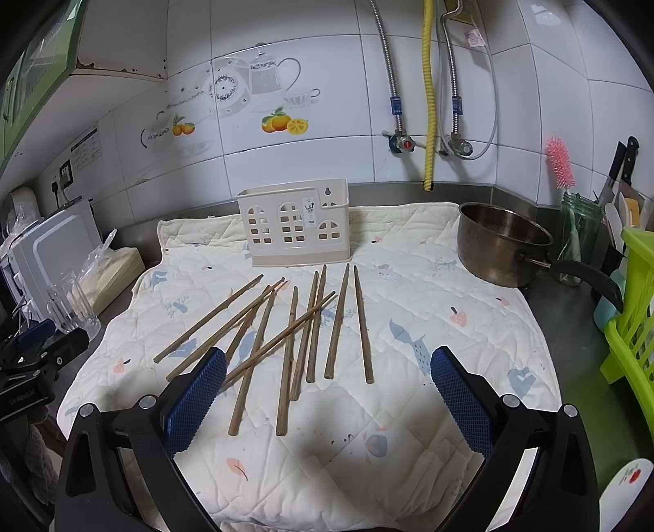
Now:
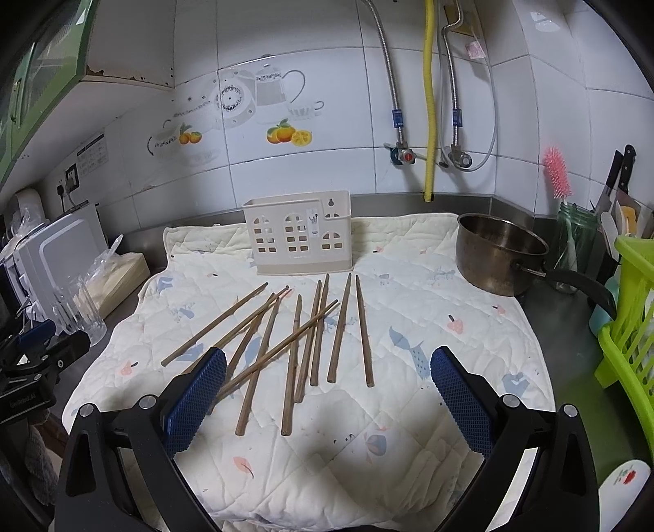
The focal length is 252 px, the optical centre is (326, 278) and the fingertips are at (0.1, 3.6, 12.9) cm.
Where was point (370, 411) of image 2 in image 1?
[370, 409]
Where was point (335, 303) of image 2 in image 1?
[333, 294]
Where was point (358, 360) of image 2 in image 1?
[357, 355]
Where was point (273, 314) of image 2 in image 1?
[268, 306]
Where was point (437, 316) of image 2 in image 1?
[439, 309]
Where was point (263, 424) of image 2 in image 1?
[257, 423]
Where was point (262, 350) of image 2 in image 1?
[256, 345]
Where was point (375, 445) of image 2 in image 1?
[375, 445]
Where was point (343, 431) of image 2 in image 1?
[341, 430]
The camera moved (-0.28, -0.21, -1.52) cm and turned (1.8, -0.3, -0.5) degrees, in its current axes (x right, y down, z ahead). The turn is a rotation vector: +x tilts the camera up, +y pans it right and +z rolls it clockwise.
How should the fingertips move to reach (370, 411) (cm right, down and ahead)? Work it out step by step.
Match in image 1: (370, 409)
Lens distortion: too large to triangulate
Estimated depth ≈ 22.1 cm
Right of the camera ≈ 4.4 cm
Down from the camera ≈ 13.1 cm
Offset = (right, down, depth) − fingertips = (4.4, 13.1, 22.1) − (0.1, 3.6, 12.9) = (4.3, 9.5, 9.2) cm
If I closed now, would that point be between the fingertips? no
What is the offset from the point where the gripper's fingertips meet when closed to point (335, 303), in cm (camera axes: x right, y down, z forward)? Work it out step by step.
Match in image 1: (333, 294)
Lens distortion: small
Without the rotation = (333, 294) rotated by (-1.8, 0.3, 0.5) degrees = (334, 302)
Disparity in x = 334 − 335 = -1 px, too small to triangulate
Estimated depth ≈ 37.8 cm
Right of the camera = (x − centre x) × depth / focal length = (335 − 326) × 37.8 / 252 = 1.3 cm
Down from the camera = (y − centre y) × depth / focal length = (303 − 278) × 37.8 / 252 = 3.7 cm
Offset = (right, down, depth) − fingertips = (1.3, 3.7, 37.8) − (0.1, 3.6, 12.9) = (1.2, 0.1, 24.9) cm
If I closed now, would that point be between the fingertips? no
